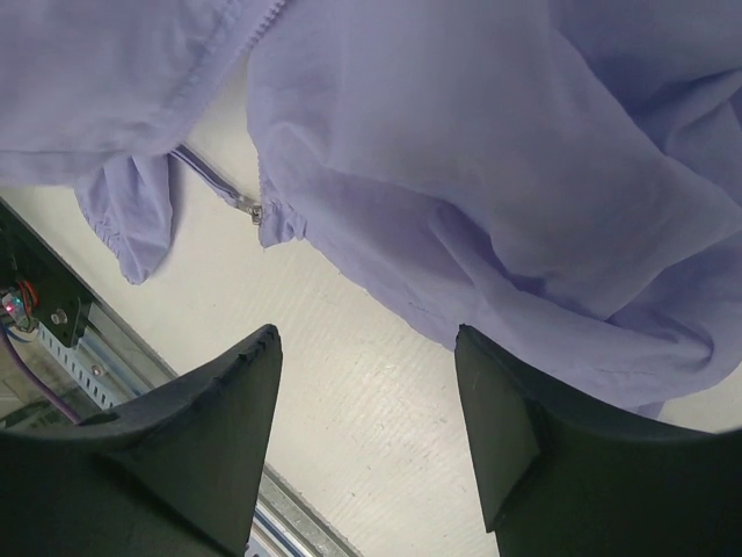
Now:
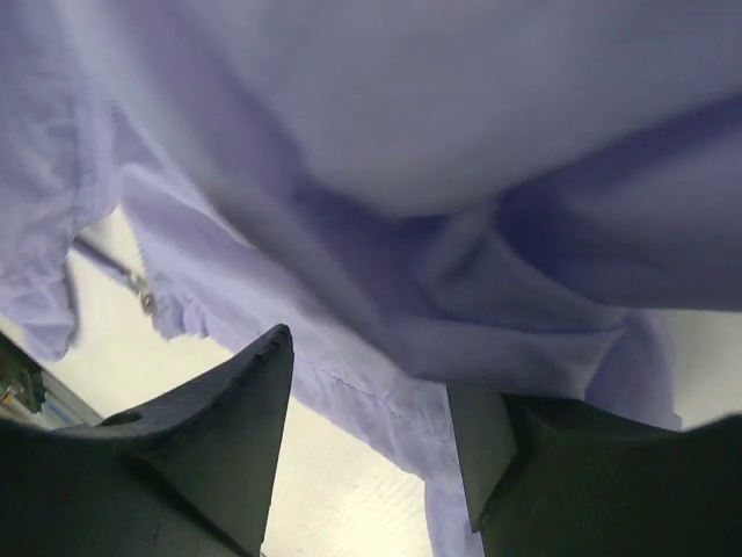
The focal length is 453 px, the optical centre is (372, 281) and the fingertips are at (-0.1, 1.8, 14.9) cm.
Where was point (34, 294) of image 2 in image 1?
[147, 209]
